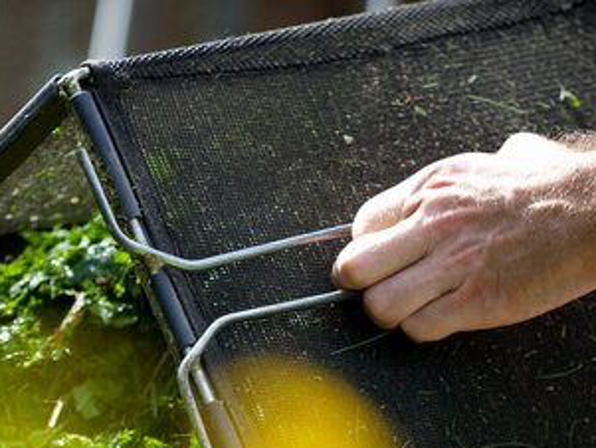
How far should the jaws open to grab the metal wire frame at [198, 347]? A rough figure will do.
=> The metal wire frame at [198, 347]: about 0.11 meters.
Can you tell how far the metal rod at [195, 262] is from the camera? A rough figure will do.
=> Estimated at 1.20 meters.
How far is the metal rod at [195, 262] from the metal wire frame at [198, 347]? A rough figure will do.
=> Looks like 0.05 meters.
